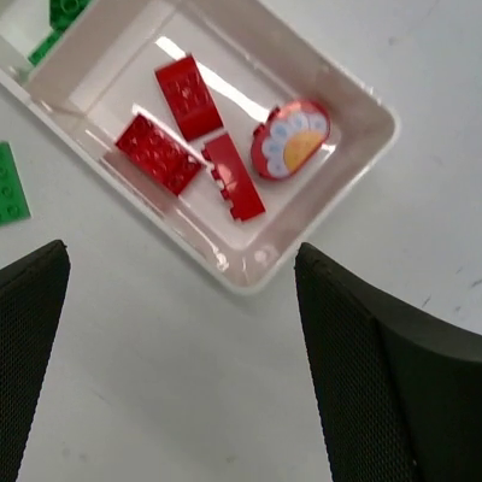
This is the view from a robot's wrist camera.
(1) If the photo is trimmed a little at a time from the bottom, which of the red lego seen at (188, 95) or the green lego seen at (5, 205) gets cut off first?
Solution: The green lego.
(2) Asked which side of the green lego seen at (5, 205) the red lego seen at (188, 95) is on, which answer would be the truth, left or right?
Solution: Right.
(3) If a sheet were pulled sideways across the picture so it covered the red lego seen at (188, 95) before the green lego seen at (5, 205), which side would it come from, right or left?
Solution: Right.
